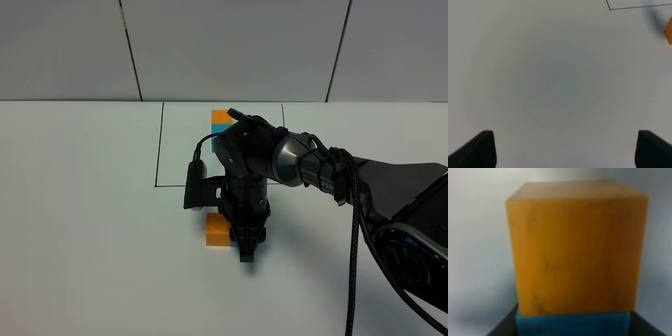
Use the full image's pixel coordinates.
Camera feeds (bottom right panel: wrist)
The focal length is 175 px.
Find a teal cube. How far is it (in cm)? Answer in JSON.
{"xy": [572, 324], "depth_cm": 7.4}
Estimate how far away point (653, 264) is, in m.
0.109
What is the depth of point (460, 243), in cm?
9.6
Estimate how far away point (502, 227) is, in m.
0.094
